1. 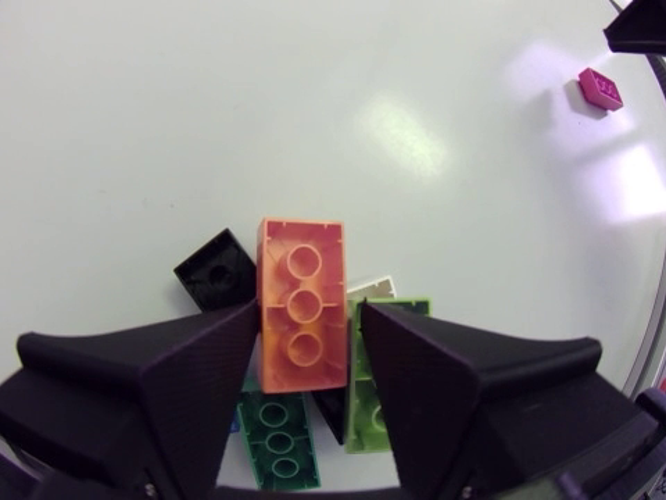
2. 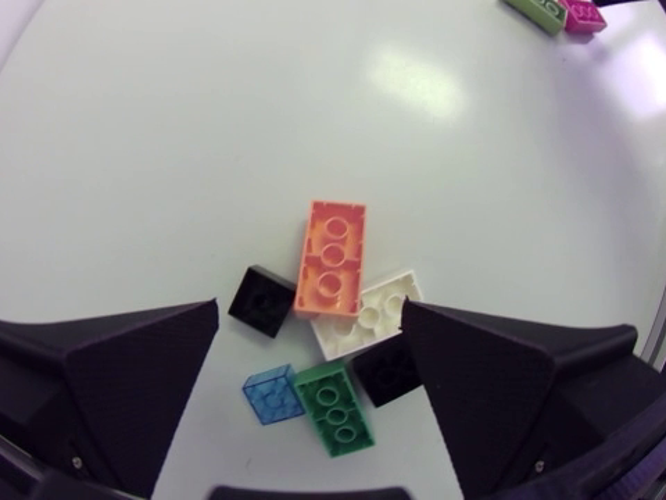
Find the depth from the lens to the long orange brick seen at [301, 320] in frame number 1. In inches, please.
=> 5.1 in
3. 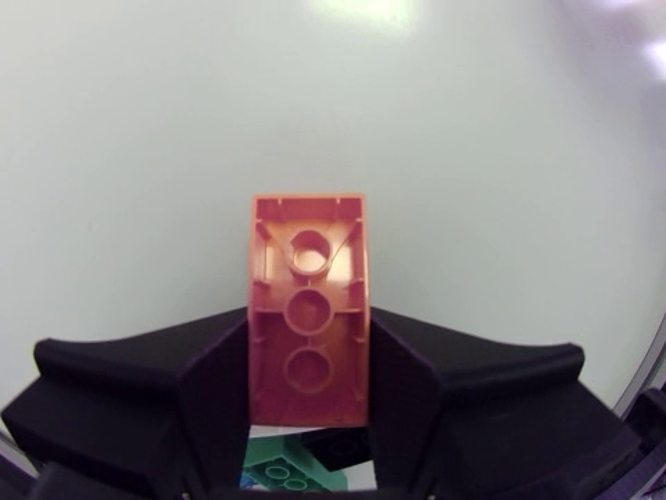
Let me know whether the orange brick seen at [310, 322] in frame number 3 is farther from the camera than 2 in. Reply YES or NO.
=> YES
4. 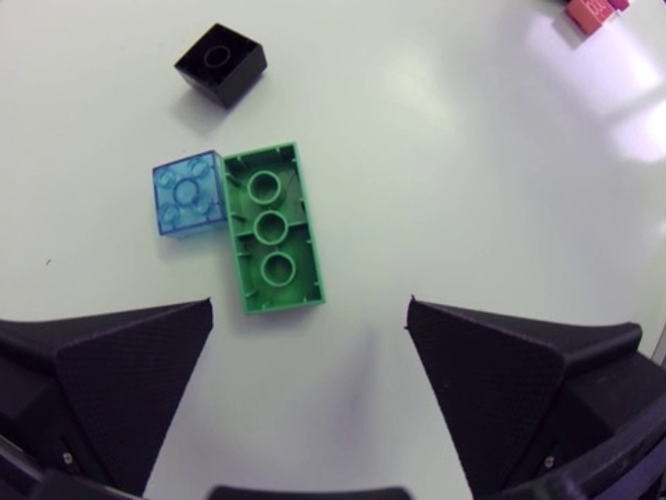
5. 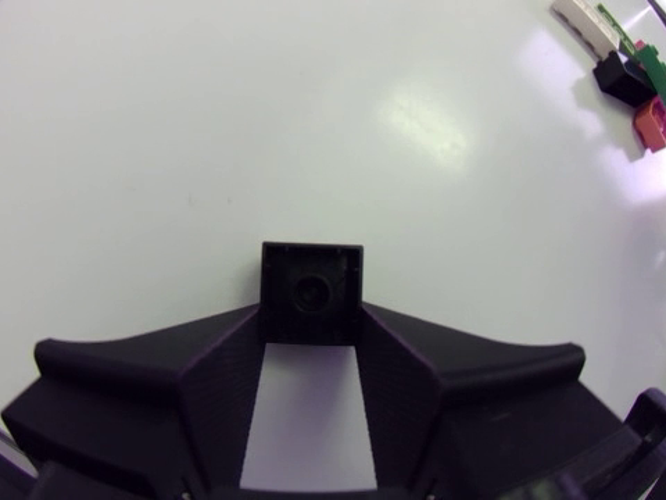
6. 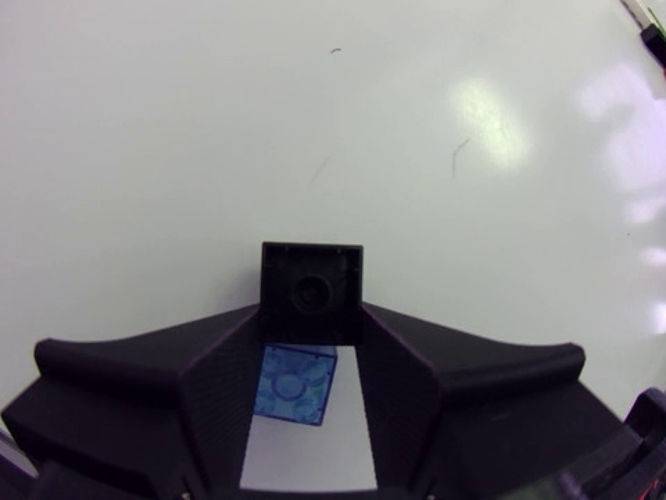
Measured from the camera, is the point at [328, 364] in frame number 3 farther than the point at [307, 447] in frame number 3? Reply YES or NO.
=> NO
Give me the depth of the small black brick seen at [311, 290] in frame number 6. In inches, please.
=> 4.1 in
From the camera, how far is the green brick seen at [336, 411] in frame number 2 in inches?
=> 7.2 in
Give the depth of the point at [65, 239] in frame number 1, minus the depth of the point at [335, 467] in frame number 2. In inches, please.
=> -2.6 in
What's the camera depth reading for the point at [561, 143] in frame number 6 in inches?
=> 5.5 in
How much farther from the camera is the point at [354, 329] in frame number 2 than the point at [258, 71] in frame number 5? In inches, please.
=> 2.6 in
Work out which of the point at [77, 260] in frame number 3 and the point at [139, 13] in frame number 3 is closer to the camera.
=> The point at [139, 13] in frame number 3
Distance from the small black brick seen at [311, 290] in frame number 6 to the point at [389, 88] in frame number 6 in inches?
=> 4.0 in
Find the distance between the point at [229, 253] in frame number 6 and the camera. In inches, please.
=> 5.0 in
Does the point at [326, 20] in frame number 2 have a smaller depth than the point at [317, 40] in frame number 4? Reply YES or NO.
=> NO
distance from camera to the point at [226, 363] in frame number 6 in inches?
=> 2.5 in
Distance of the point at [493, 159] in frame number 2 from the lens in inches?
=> 7.5 in
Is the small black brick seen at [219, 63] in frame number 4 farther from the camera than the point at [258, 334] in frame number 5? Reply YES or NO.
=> YES
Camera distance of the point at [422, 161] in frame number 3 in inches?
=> 4.6 in
